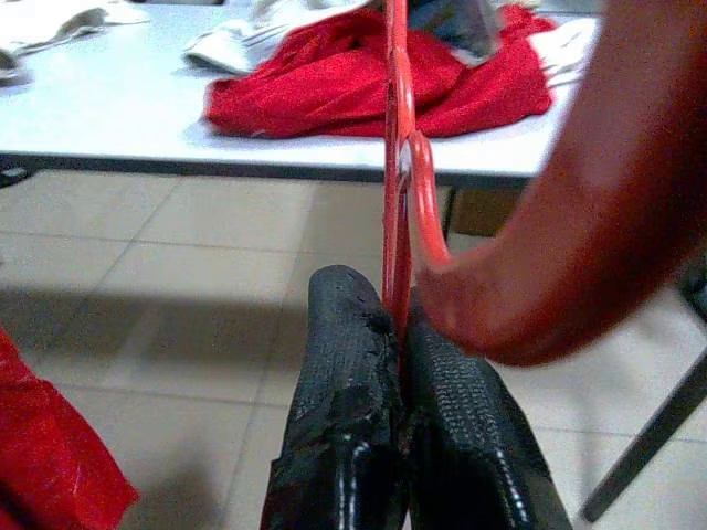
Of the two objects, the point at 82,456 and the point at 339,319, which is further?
the point at 82,456

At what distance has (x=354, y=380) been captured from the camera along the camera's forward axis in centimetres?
6.1

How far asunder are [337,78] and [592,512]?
0.84 m

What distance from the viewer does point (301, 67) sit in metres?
0.40

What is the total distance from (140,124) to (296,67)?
0.514ft

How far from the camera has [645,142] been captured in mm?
43

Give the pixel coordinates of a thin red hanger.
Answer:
[396, 165]

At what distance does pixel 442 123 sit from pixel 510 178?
0.259ft

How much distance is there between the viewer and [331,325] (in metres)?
0.07

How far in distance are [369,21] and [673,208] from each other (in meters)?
0.44

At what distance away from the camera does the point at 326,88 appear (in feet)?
1.25

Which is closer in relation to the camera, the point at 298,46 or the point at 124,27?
the point at 298,46

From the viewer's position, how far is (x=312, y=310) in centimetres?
7.9

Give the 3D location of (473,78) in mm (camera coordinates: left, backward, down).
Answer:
(-112, -405, -168)

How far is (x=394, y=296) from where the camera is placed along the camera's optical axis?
0.08 meters

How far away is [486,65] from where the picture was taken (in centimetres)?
41.5

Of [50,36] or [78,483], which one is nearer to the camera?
[78,483]

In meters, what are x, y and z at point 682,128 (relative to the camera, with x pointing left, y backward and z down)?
(-0.031, -0.042, -0.013)
